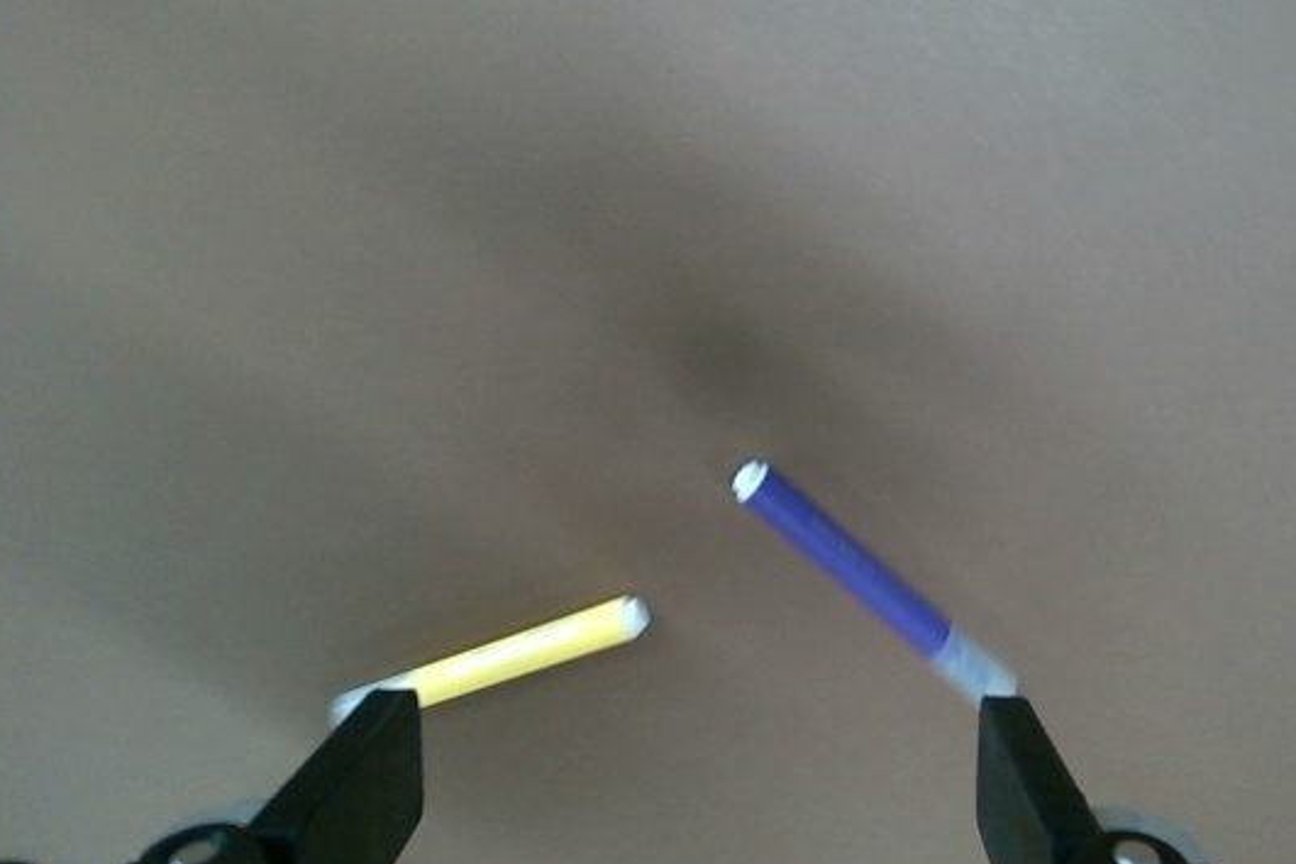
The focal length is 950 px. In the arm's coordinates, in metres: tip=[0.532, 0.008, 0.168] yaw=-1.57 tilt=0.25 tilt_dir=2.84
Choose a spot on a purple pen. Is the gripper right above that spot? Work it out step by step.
Purple pen: pixel (957, 657)
Where the gripper would land: (768, 374)
Gap right in the image ≈ 0.069 m
Gap up in the image ≈ -0.112 m
Image right, in the arm's axes = (cos(yaw), sin(yaw)) = (cos(-1.57), sin(-1.57)) = (0.001, -1.000)
Image up, in the arm's axes = (-sin(yaw), cos(yaw)) = (1.000, 0.001)
Move = gap right × image right + gap up × image up = 0.069 × (0.001, -1.000) + (-0.112) × (1.000, 0.001) = (-0.112, -0.069) m
Target = tip + move = (0.532, 0.008) + (-0.112, -0.069) = (0.420, -0.061) m
Distance to move = √((-0.112)² + (-0.069)²) = 0.132 m
Lined up (within 0.02 m)? 0.132 ≥ 0.02, so no
